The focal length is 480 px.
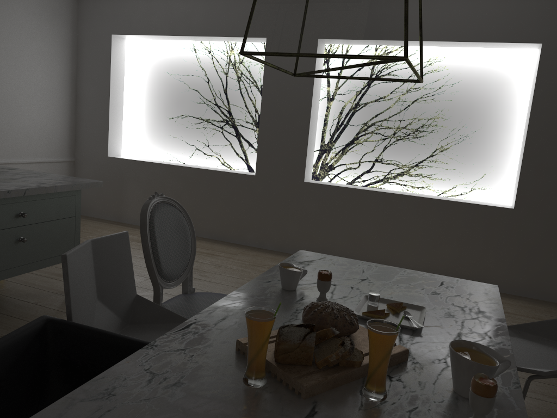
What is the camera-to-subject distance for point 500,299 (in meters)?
1.82

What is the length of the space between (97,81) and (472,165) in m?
3.86

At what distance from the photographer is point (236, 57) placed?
496cm

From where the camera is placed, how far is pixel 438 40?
387cm

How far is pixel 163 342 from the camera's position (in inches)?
48.1

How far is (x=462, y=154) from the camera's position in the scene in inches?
169

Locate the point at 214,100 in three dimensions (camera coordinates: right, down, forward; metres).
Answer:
(-0.68, -1.14, 5.11)

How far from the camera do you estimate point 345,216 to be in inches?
170

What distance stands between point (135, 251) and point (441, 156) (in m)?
2.83

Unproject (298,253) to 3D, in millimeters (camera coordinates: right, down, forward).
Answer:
(91, 207, 2223)

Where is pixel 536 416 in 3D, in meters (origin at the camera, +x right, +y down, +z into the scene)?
(1.13, 0.91, 2.12)

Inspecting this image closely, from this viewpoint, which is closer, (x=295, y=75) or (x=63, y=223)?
(x=295, y=75)

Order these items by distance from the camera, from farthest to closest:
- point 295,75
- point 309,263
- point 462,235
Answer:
point 462,235
point 309,263
point 295,75

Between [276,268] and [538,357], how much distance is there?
3.31ft

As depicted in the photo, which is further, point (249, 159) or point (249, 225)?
point (249, 159)

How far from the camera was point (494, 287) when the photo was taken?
1.97 metres

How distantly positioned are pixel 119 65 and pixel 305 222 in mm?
2653

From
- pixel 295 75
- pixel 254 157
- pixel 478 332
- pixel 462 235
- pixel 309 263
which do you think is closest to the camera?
pixel 295 75

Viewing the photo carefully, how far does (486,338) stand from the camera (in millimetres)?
1434

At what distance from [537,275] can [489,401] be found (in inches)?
130

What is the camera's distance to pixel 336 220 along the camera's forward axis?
435cm

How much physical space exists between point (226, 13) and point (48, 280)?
2828mm
